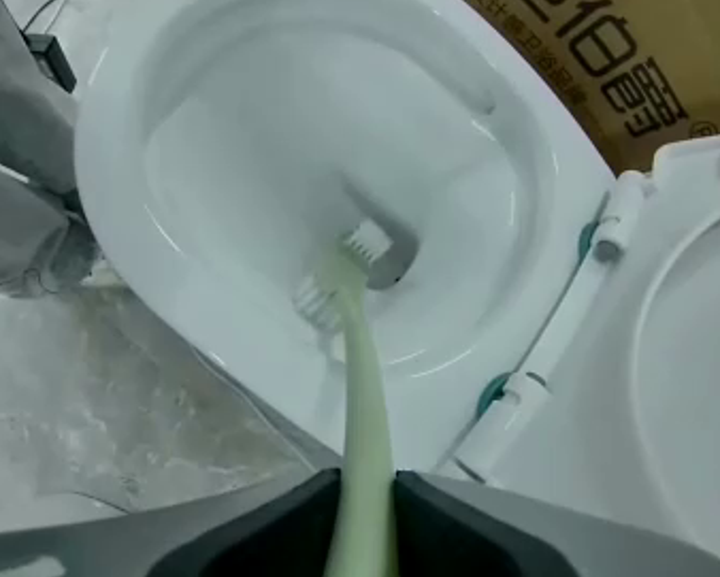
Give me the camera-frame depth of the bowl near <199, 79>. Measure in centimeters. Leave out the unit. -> 23.8
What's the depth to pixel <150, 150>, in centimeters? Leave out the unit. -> 22.4
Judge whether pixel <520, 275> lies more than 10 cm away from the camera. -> Yes.
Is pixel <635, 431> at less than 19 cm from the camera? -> Yes.
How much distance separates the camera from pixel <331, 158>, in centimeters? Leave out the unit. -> 33.3
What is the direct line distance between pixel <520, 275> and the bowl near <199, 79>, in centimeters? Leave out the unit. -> 31.3
